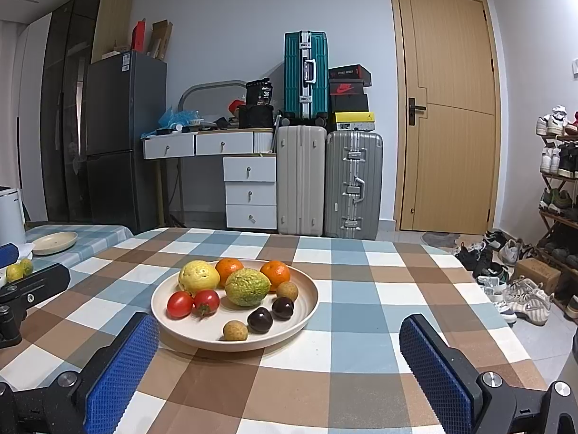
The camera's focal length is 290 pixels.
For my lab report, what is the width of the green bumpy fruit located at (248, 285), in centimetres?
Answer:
roughly 5 centimetres
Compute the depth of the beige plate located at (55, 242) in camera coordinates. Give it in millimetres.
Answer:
roughly 779 millimetres
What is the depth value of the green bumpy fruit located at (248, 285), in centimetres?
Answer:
roughly 33 centimetres
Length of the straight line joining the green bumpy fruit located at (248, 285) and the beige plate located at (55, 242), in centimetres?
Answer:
roughly 86 centimetres
